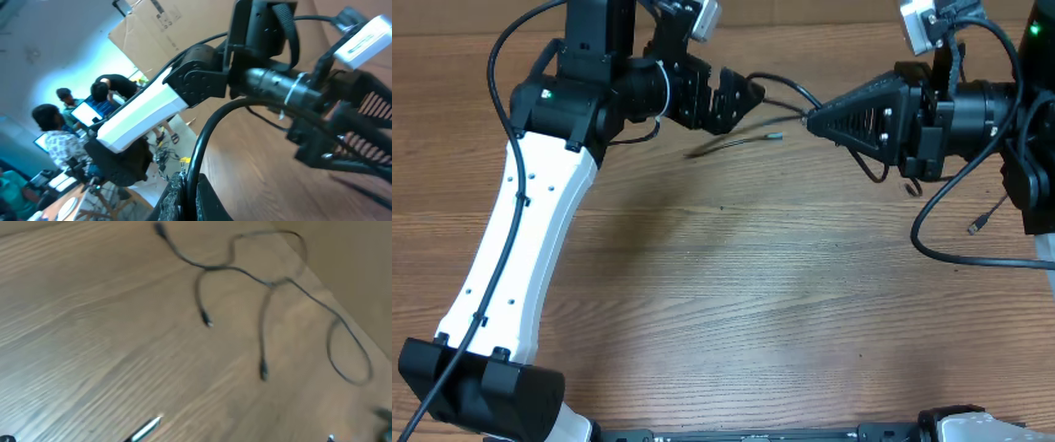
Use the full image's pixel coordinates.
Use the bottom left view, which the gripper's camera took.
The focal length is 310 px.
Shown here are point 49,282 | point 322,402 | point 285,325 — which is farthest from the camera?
point 285,325

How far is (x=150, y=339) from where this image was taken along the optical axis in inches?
19.93

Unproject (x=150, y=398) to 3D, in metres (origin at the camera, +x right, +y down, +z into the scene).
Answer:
(-0.068, 0.099, 0.455)

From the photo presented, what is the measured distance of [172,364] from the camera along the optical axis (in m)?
0.50

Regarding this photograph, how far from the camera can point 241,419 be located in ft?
1.70

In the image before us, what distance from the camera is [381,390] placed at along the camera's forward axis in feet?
2.53

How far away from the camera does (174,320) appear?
54.9 cm

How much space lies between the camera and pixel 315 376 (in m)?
0.67

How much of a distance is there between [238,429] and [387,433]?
1.291ft

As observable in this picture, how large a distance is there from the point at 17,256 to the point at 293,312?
58.0 cm

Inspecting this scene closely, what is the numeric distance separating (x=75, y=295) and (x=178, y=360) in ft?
0.63

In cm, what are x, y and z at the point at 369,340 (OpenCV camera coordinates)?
(46.0, 2.6, 85.5)

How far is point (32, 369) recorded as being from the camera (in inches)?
15.31

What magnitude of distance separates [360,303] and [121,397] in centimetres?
69.6

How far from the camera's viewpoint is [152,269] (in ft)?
1.91

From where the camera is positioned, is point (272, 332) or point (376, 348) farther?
point (376, 348)

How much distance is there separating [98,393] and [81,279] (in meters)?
0.19

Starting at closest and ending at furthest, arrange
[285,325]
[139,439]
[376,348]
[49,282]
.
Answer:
[139,439]
[49,282]
[285,325]
[376,348]

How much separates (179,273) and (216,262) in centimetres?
11.3

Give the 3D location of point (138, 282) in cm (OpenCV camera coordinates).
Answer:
(-10.3, -8.6, 54.9)

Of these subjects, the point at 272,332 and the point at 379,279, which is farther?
the point at 379,279

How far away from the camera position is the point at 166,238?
2.115 ft
